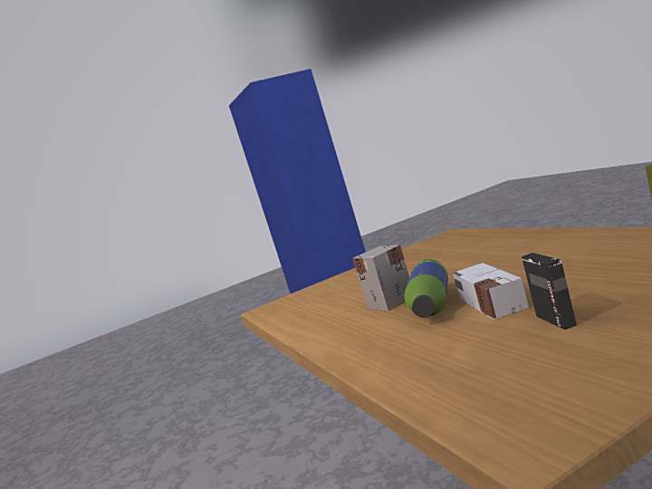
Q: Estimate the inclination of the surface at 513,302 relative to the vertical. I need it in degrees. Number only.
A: 0
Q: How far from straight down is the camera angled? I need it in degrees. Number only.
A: 81
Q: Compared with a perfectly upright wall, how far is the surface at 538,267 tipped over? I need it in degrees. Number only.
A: 0
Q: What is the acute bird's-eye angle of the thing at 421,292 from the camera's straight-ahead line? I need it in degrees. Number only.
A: 18
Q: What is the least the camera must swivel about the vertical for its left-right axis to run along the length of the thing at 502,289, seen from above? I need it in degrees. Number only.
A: 84
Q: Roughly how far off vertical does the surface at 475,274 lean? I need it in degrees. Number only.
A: 90
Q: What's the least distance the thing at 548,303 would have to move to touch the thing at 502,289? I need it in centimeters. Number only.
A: 3.4
